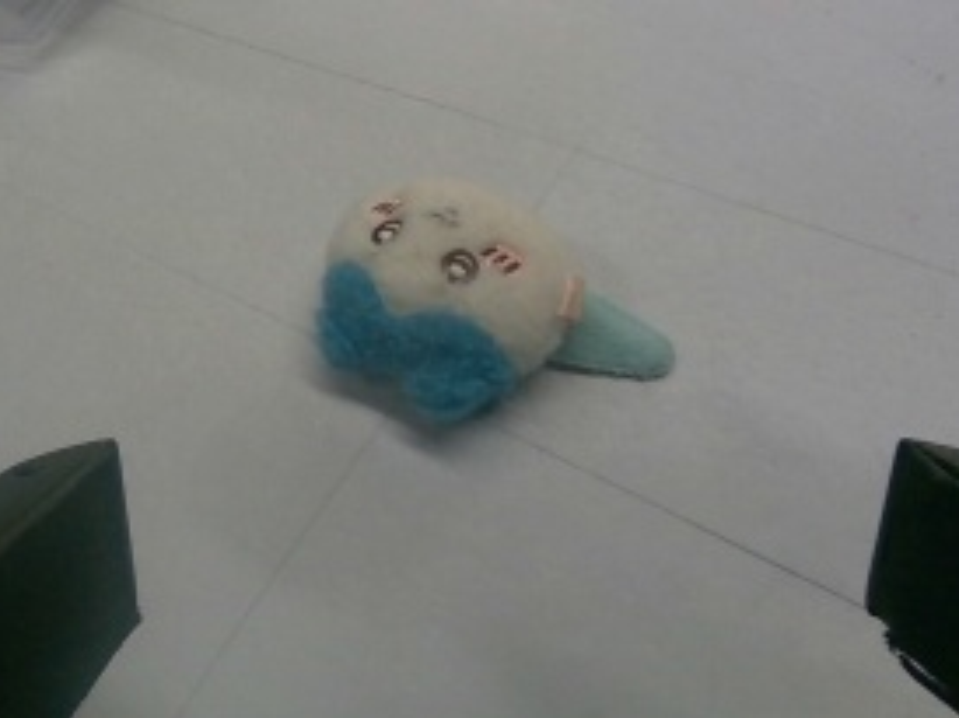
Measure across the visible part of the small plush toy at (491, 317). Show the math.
Physical size ≈ 5.2 cm
Edge pixels: (436, 418), (543, 226)
Size in the image = √((543 - 436)² + (418 - 226)²) = 220 px
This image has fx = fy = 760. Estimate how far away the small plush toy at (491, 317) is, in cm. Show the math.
Distance = focal length · physical size / size in the image = 760 · 5.2 / 220 = 18.0 cm
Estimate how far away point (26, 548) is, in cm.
6.9
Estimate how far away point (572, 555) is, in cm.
17.1
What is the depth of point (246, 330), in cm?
21.3
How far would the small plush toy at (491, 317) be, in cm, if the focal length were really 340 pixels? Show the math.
Distance = focal length · physical size / size in the image = 340 · 5.2 / 220 = 8.0 cm
